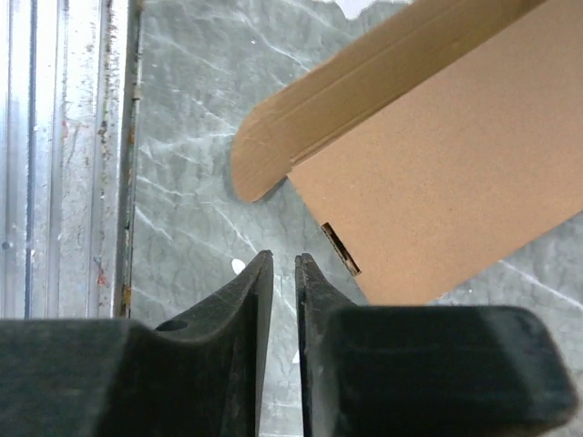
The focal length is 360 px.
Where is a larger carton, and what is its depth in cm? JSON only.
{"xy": [430, 146], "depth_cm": 16.7}
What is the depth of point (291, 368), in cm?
23.8
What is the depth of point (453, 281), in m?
0.173
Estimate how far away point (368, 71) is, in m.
0.195
